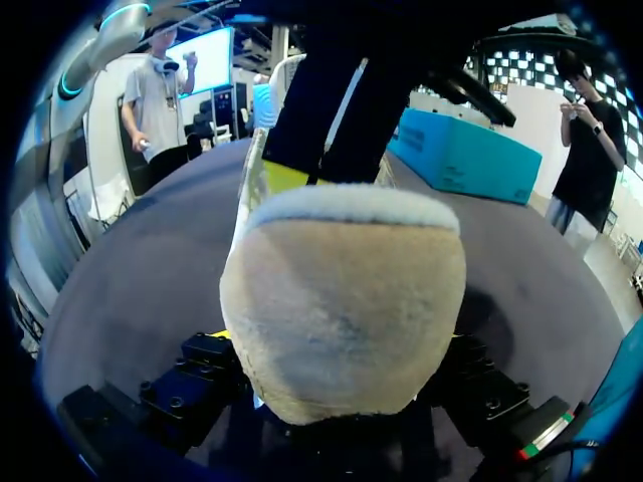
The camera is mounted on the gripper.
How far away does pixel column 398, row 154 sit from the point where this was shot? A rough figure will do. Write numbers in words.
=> Fifty centimetres.
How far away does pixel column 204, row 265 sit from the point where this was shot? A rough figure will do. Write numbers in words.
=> Eighteen centimetres.
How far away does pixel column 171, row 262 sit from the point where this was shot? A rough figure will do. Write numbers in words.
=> Eighteen centimetres.
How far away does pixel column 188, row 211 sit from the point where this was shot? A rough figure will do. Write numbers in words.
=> Twenty-six centimetres.
